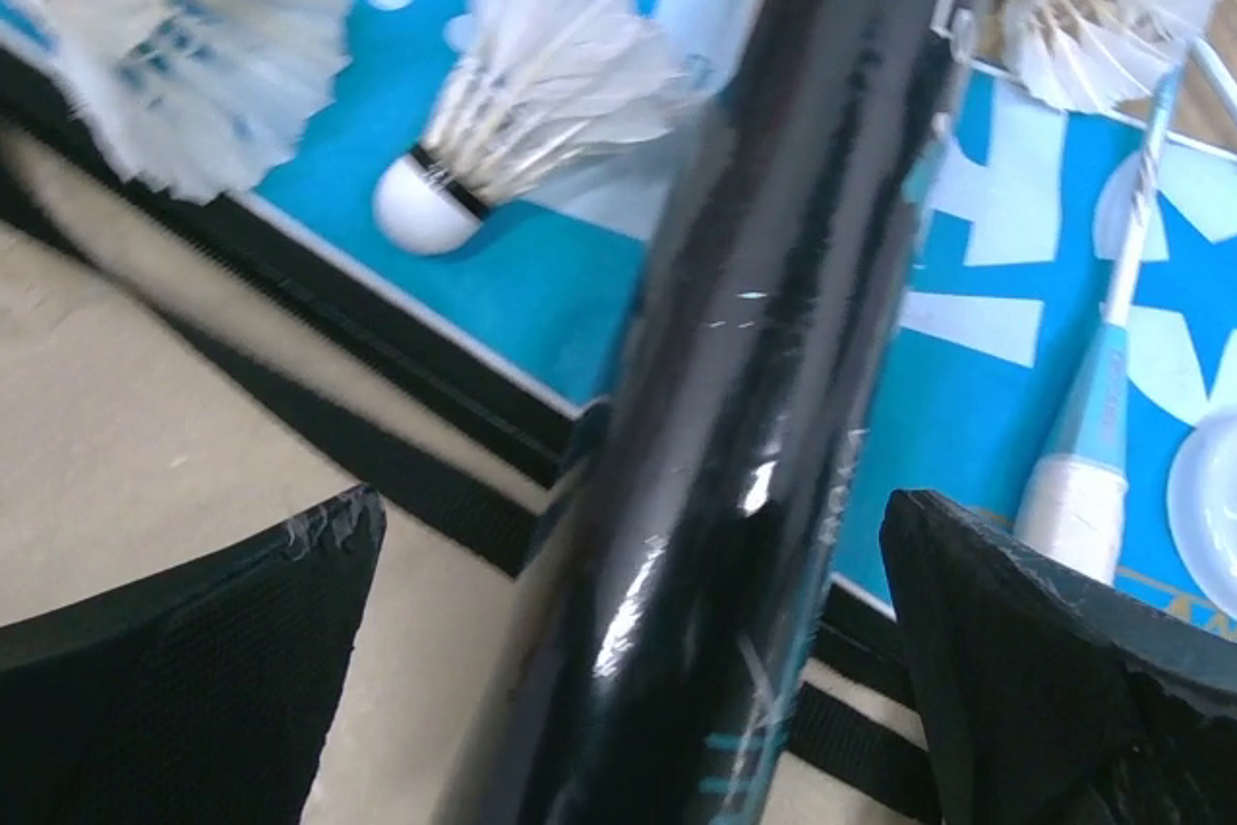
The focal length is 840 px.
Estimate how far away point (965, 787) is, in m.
0.120
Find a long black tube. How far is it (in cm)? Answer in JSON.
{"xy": [628, 736], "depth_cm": 15.4}
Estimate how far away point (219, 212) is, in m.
0.211
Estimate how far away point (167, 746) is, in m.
0.087
